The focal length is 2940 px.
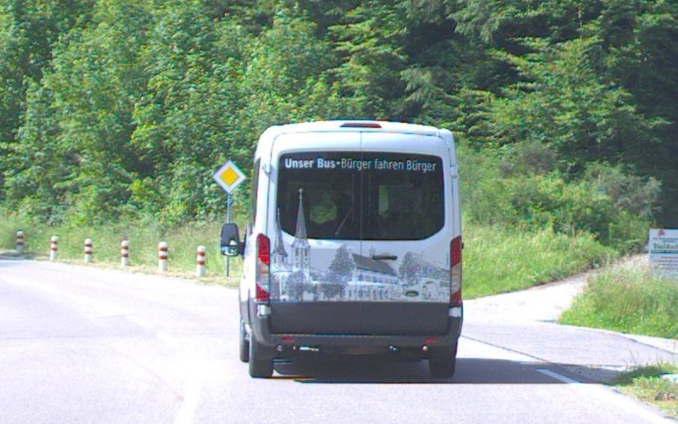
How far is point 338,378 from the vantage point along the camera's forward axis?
27.6 m

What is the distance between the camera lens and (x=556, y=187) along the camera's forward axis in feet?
255

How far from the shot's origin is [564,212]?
77021 millimetres

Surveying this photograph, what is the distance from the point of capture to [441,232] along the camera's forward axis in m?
26.9

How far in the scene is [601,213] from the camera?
77.6m

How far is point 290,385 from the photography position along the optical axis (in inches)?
1036

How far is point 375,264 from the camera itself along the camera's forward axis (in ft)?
88.5

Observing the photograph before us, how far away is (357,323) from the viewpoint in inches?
1056

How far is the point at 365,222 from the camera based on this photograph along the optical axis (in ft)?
88.3
